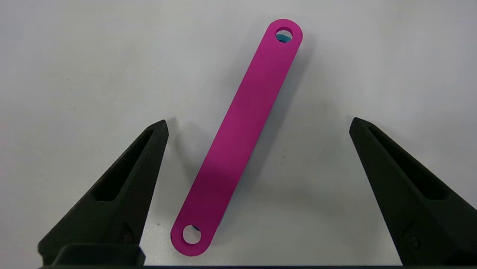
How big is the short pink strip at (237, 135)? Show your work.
True size: about 13.2 cm
Edge pixels: (182, 254), (291, 21)
Size in pixels = sqrt((291 - 182)^2 + (254 - 21)^2) = 257 px
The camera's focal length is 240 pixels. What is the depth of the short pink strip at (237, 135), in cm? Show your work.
Distance from the camera = focal length * true size / size in pixels = 240 * 13.2 / 257 = 12.3 cm
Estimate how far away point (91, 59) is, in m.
0.144
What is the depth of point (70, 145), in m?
0.136
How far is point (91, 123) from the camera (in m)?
0.138
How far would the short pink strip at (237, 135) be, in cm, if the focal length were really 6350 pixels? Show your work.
Distance from the camera = focal length * true size / size in pixels = 6350 * 13.2 / 257 = 326.1 cm
